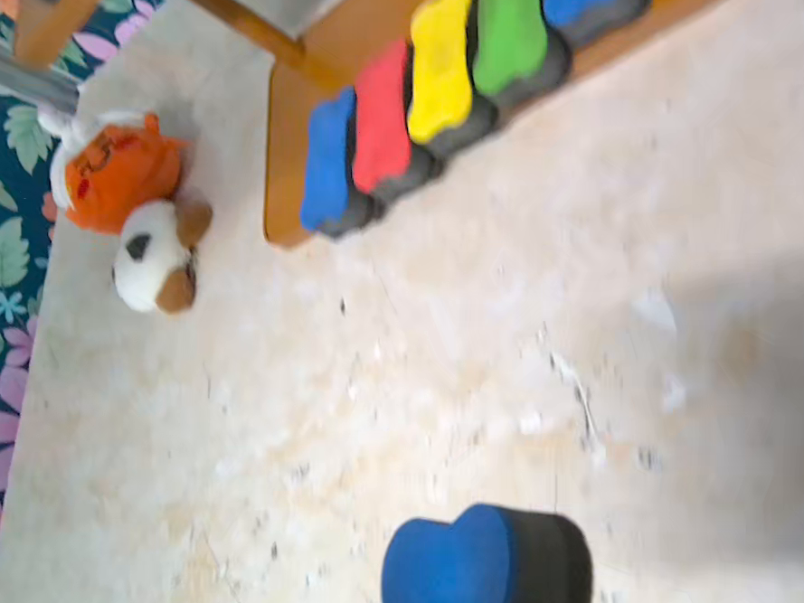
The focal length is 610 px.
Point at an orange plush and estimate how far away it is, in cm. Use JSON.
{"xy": [127, 168], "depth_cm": 44.9}
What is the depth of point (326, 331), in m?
0.33
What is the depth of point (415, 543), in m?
0.10
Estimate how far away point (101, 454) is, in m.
0.47
